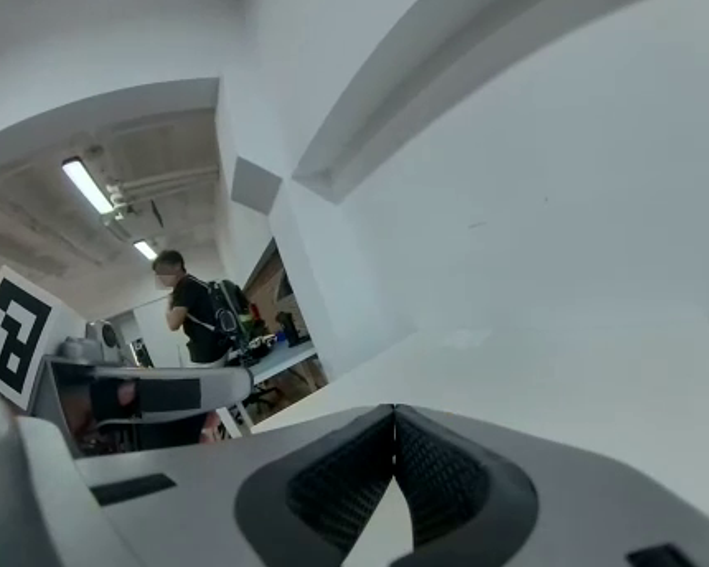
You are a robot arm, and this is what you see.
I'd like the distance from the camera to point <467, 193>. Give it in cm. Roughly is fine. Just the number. 52
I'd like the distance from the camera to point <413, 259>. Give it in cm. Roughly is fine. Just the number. 75
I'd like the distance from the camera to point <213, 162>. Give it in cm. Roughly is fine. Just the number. 273
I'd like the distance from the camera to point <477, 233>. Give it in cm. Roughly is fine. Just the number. 53
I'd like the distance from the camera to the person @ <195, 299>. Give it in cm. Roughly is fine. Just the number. 156
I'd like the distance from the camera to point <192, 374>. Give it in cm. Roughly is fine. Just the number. 20
